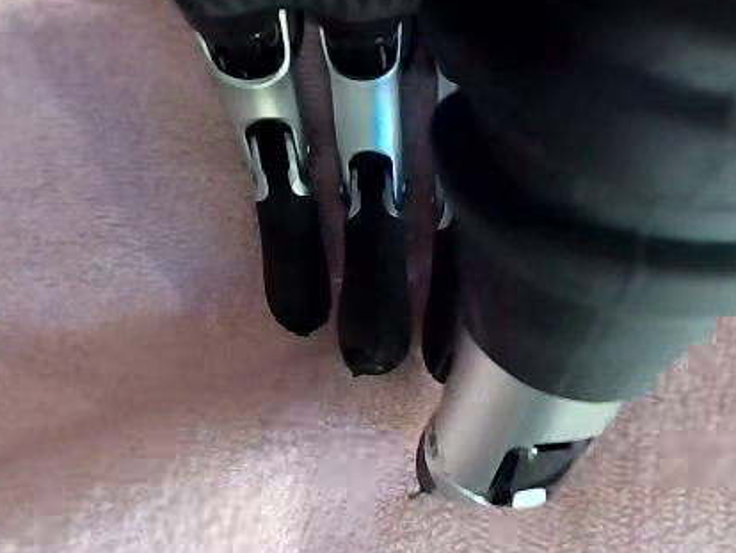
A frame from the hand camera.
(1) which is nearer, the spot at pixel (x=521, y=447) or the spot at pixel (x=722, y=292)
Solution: The spot at pixel (x=722, y=292)
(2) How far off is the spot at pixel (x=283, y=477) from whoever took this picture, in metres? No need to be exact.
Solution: 0.13 meters
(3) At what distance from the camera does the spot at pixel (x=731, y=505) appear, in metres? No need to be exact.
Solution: 0.10 meters
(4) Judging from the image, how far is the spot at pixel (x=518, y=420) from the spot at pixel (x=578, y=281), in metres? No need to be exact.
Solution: 0.03 meters
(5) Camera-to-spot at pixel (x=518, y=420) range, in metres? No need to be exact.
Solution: 0.09 meters
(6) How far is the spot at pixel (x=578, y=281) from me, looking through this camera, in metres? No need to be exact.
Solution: 0.06 meters
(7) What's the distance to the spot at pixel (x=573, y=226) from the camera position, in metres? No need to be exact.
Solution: 0.06 meters
